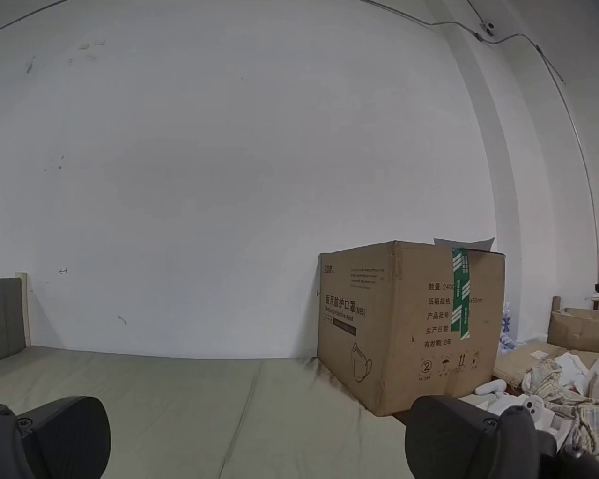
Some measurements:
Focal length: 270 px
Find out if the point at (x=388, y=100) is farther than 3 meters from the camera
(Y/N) N.
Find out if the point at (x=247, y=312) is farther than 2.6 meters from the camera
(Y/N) N.
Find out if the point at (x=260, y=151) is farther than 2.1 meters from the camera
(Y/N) N.
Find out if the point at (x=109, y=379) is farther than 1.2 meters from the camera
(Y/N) N.
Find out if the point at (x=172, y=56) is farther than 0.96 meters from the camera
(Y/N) Y.
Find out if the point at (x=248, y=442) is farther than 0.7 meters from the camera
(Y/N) N.
